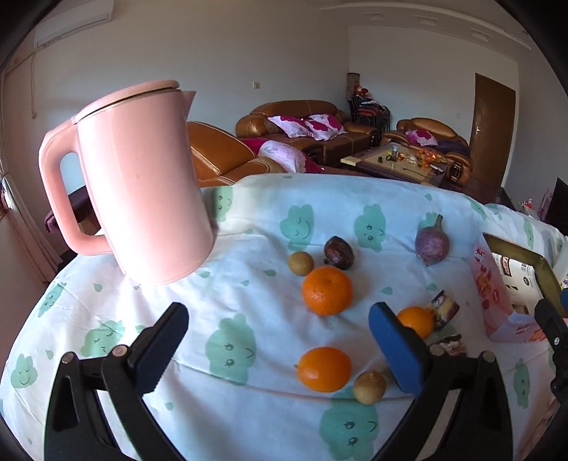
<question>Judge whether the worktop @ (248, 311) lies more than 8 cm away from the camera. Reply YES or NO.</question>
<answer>YES</answer>
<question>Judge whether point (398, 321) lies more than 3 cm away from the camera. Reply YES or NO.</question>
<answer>YES</answer>
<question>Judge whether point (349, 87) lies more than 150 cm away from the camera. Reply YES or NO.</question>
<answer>YES</answer>
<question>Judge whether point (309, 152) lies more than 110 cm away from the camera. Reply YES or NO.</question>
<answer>YES</answer>
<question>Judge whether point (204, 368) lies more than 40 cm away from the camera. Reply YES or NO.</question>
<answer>NO</answer>
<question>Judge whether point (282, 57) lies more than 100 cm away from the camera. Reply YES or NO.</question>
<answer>YES</answer>
